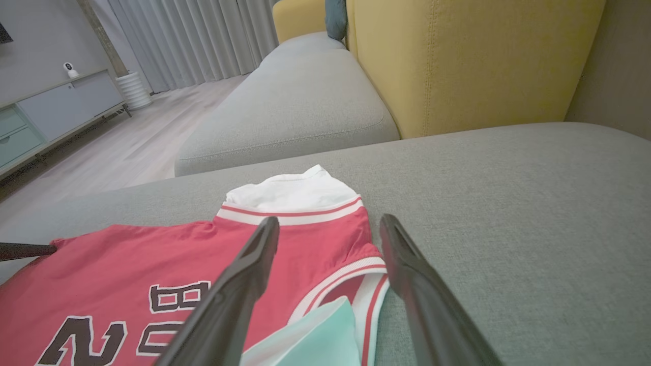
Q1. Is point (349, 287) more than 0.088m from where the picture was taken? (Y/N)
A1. Y

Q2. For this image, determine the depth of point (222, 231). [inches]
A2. Its depth is about 10.1in.

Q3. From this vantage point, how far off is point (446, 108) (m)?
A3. Roughly 0.464m from the viewpoint.

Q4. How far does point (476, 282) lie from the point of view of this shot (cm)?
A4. About 18.1cm.

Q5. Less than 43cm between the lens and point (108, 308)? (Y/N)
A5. Y

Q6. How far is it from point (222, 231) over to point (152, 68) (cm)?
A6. ~428.0cm

